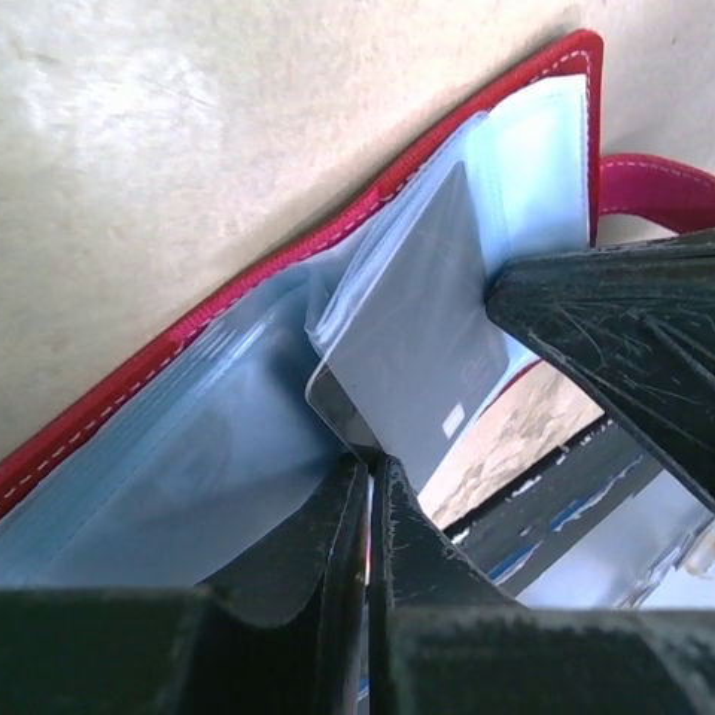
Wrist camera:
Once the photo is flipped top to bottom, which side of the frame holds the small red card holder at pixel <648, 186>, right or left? right
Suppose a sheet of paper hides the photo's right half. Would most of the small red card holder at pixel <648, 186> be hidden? yes
